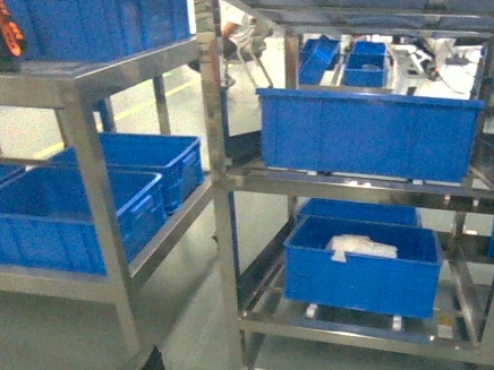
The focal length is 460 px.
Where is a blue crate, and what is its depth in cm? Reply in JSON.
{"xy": [399, 286], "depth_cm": 122.8}
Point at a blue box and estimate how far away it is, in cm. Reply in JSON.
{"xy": [325, 131], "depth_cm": 100.2}
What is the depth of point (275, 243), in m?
1.651
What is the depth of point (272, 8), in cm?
110.1
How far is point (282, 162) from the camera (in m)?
1.049
